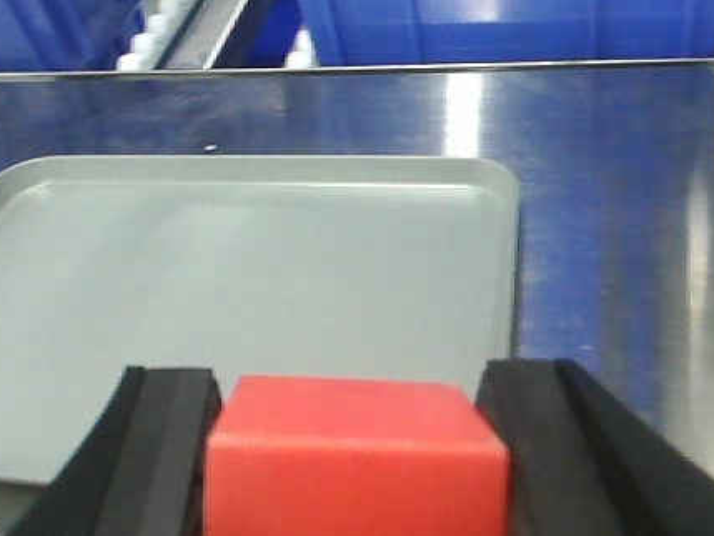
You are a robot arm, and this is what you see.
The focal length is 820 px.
more distant: the bright red block at (353, 508) or the grey tray at (147, 310):
grey tray
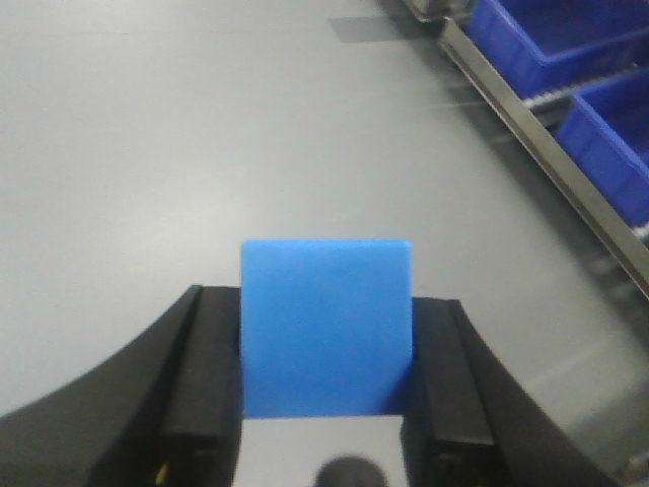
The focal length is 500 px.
more distant: the blue block at (326, 330) or point (491, 410):
blue block at (326, 330)
